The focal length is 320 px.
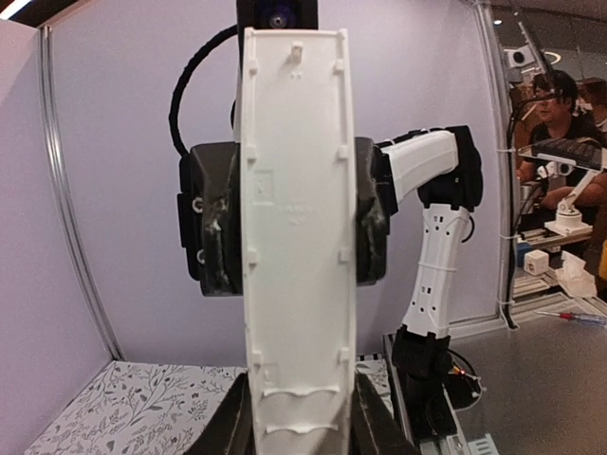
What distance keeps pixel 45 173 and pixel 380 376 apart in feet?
2.960

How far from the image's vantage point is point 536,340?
0.521 m

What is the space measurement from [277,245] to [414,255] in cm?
61.7

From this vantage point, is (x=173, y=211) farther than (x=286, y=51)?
Yes

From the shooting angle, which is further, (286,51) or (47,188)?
(47,188)

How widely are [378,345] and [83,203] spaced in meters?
0.800

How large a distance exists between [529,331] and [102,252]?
1.023 meters

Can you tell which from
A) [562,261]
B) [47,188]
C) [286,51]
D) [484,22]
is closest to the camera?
[286,51]

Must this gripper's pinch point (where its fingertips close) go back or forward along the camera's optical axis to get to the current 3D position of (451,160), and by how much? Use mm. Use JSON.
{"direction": "forward", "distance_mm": 298}

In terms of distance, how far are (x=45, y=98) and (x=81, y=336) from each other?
62.4cm

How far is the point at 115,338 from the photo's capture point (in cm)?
77.5

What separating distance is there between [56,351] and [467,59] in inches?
43.81

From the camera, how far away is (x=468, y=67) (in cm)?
54.1

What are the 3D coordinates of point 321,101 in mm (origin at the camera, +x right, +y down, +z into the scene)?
(5, -31, 78)

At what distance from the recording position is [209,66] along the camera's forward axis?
0.590 metres

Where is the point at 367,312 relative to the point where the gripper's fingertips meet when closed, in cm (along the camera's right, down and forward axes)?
(14.5, 14.3, 59.0)

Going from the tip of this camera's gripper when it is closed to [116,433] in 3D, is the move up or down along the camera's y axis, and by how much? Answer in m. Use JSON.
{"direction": "down", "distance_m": 0.353}

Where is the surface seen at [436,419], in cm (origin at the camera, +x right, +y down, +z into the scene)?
(21.3, 30.8, 41.5)

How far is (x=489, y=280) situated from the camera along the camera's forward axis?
2.084ft

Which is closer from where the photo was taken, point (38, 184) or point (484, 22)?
point (484, 22)

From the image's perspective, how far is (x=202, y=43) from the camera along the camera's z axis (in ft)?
1.902

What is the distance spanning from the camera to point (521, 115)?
0.516m

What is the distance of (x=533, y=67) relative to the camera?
469 mm

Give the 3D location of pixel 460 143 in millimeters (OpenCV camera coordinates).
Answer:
(214, -107, 391)

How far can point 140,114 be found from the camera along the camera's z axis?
625 mm

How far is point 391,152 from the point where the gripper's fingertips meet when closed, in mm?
268

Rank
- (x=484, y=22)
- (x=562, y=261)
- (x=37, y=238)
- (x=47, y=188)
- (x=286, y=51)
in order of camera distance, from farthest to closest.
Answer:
(x=562, y=261) > (x=47, y=188) > (x=37, y=238) > (x=484, y=22) > (x=286, y=51)
